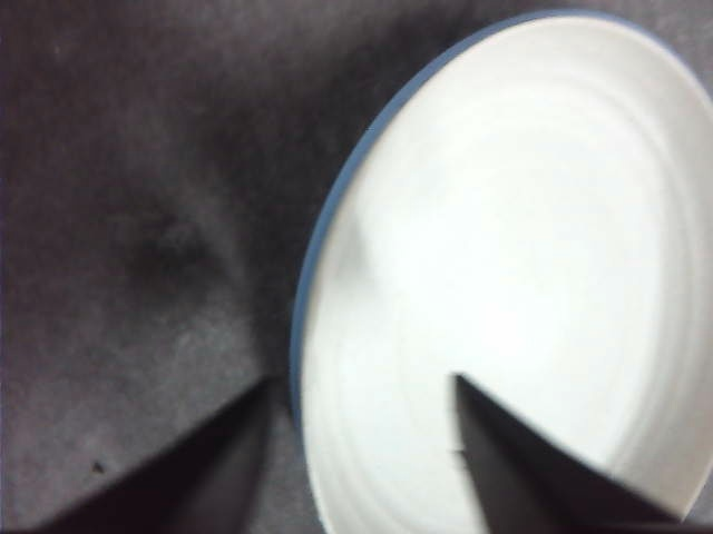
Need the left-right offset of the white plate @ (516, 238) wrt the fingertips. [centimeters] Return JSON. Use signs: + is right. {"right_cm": 5.5}
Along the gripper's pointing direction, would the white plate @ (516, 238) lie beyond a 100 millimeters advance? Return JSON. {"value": false}
